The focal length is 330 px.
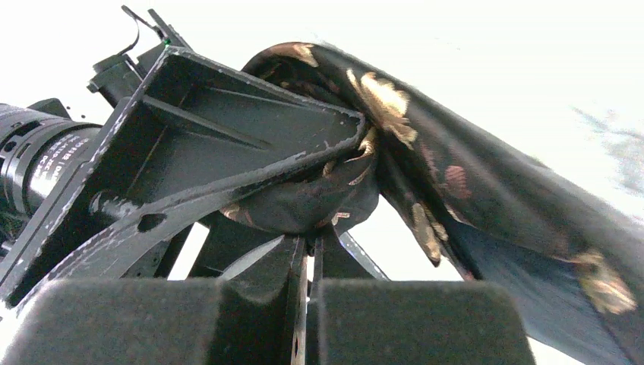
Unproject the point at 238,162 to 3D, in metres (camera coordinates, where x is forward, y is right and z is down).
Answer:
(0.119, -0.032, -0.007)

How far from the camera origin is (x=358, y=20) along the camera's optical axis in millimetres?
96

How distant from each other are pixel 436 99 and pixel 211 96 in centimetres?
8.5

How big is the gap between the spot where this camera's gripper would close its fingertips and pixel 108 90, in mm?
470

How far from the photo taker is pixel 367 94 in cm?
10.5

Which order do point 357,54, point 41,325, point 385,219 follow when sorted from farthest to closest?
point 385,219 > point 357,54 > point 41,325

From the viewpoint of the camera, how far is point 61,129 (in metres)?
0.157

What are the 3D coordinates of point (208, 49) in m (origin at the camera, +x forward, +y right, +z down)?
(0.341, -0.125, -0.137)

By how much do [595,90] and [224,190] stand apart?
0.100 meters

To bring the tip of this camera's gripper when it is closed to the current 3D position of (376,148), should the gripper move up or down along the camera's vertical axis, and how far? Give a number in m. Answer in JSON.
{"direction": "up", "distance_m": 0.030}

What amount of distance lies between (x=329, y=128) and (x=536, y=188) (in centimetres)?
6.6

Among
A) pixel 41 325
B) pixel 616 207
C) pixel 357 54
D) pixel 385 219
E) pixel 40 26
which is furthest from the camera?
pixel 40 26

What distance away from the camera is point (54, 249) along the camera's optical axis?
10.4 centimetres

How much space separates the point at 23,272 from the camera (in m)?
0.098

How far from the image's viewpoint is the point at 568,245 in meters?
0.071

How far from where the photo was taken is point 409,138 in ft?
0.319

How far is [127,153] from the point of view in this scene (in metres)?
0.119

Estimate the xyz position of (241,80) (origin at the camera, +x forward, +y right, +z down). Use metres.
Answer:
(0.122, -0.032, -0.037)

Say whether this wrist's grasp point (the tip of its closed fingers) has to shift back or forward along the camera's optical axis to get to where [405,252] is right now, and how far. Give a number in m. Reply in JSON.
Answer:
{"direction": "forward", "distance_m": 0.061}

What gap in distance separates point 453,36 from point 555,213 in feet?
0.146

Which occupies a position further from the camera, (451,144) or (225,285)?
(451,144)

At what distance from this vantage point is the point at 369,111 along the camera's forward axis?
0.110 meters

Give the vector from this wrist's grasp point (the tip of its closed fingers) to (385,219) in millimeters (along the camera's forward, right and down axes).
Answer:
(53, 41, 5)

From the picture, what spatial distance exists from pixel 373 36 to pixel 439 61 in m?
0.025

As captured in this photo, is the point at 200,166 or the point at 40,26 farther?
the point at 40,26

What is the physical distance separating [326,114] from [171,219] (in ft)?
0.212

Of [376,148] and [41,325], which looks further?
[376,148]
